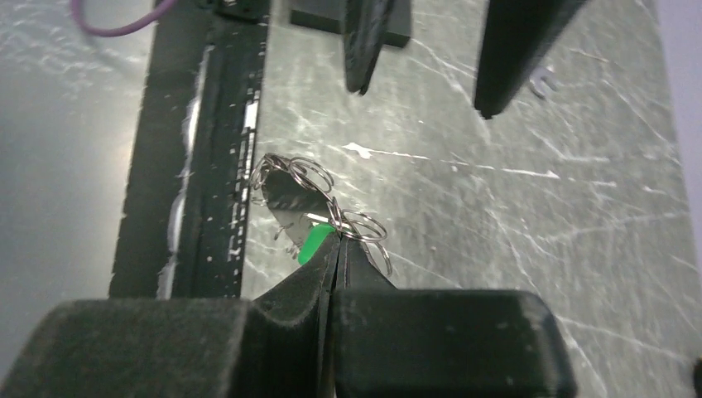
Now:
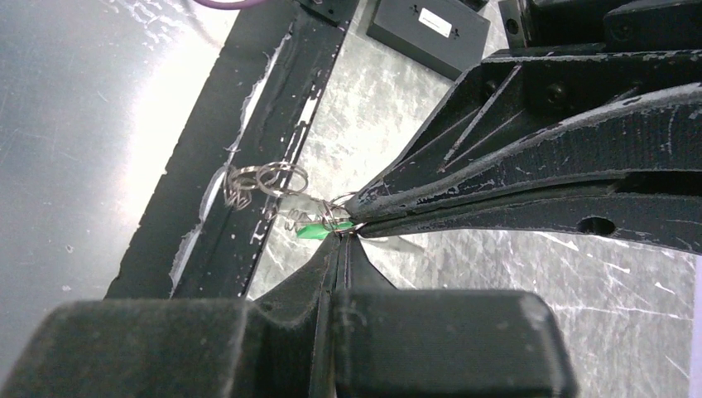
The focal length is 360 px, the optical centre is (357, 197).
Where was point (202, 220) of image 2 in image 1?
[174, 252]
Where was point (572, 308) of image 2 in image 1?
[566, 235]
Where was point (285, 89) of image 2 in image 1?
[222, 101]
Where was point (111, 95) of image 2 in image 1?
[47, 155]
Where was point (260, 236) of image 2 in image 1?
[236, 251]
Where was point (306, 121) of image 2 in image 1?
[252, 126]
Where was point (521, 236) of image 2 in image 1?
[498, 179]
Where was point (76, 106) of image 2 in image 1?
[15, 176]
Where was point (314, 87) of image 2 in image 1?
[250, 90]
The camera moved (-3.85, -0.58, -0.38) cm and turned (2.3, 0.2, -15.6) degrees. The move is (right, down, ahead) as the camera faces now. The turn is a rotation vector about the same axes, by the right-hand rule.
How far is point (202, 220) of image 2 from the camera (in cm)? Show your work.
In image 1: (174, 252)
Lens distortion: small
With the camera's turn undone = (174, 252) rotated by (-2.3, -0.2, 15.6) degrees = (162, 215)
Parallax in x = 162 - 202 = -40 px
Pixels from centre = 162 - 357 = -195 px
Depth = (focal length × move right - pixels from centre × move ahead) / parallax = (360 × (-3.85) - (-195) × (-0.38)) / (-40) = (-1386 - 74.1) / (-40) = -1460.1 / (-40) = 36.5 cm
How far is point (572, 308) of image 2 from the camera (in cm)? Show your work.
In image 1: (566, 235)
Lens distortion: small
With the camera's turn undone = (566, 235) rotated by (-2.3, -0.2, 15.6) degrees = (546, 305)
Parallax in x = 546 - 572 = -26 px
Pixels from centre = 546 - 357 = 189 px
Depth = (focal length × move right - pixels from centre × move ahead) / parallax = (360 × (-3.85) - 189 × (-0.38)) / (-26) = (-1386 - (-71.82)) / (-26) = -1314.18 / (-26) = 50.5 cm
